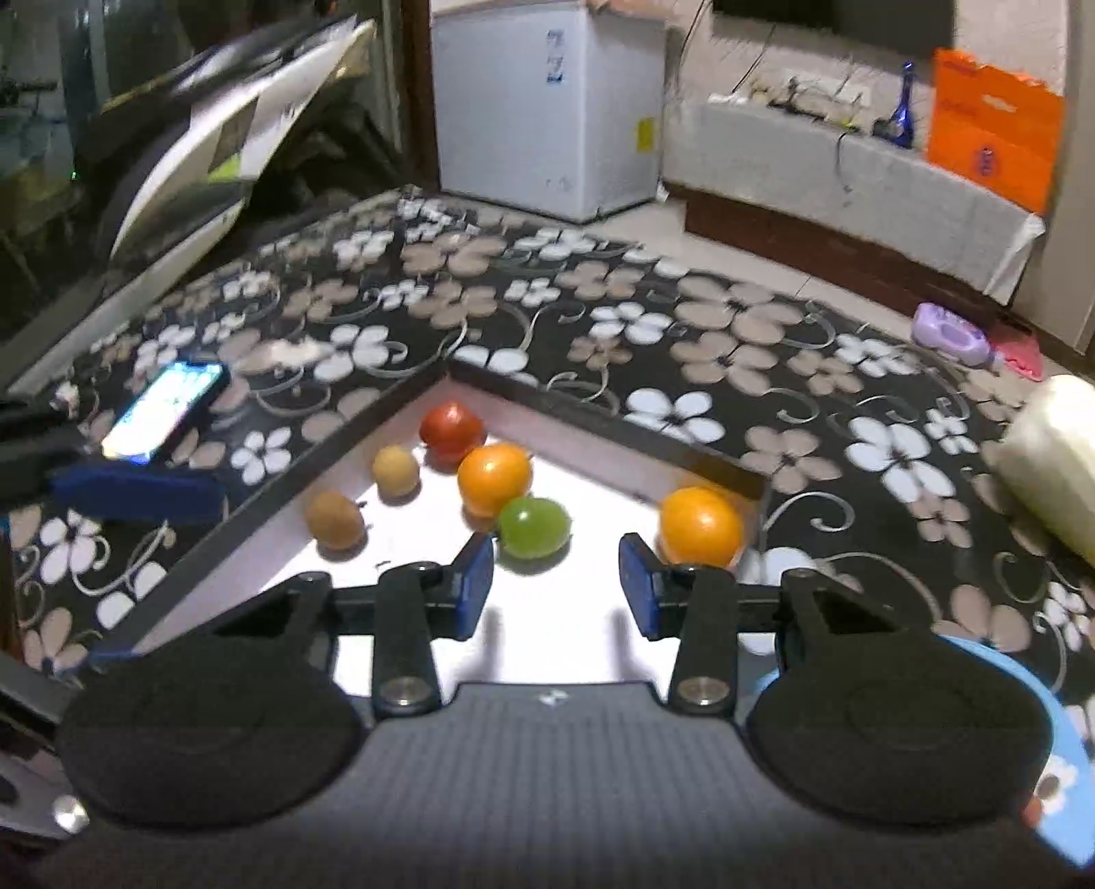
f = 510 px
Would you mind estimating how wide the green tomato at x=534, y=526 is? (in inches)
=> 1.1 in
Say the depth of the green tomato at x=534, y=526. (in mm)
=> 198 mm
